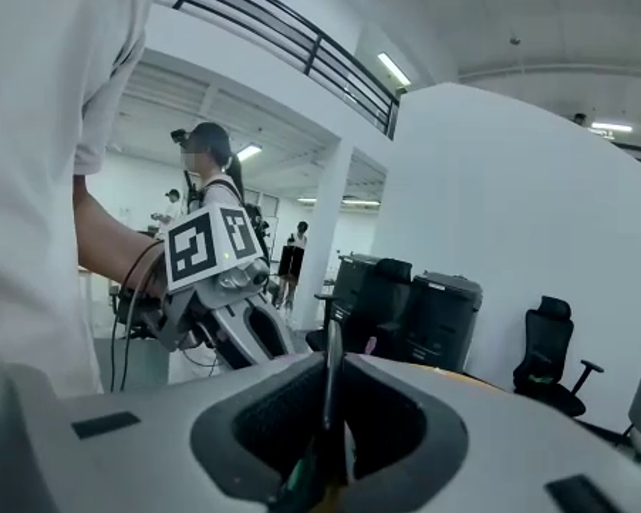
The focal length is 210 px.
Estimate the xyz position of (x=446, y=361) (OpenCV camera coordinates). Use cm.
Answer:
(93.6, 80.5, 136.5)

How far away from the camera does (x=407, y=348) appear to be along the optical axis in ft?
5.179

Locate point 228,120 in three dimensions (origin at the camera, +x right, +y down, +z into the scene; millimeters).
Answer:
(-1308, -1866, 2545)

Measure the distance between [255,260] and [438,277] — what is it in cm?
167.4

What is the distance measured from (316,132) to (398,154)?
3.775 ft

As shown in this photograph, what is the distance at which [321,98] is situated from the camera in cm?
194.3

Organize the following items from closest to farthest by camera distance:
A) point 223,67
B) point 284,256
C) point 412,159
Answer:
point 223,67 < point 412,159 < point 284,256

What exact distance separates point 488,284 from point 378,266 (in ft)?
3.639

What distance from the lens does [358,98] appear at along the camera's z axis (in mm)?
2455

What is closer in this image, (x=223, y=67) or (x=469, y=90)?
(x=223, y=67)

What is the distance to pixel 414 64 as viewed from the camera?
2864 millimetres

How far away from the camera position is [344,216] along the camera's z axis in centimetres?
534.3

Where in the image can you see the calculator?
[329,380]

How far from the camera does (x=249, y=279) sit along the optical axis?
0.222 m

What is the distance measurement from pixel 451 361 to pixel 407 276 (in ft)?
2.455

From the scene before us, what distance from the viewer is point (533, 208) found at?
138.4 cm

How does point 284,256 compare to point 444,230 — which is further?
point 284,256

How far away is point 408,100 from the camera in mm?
2467
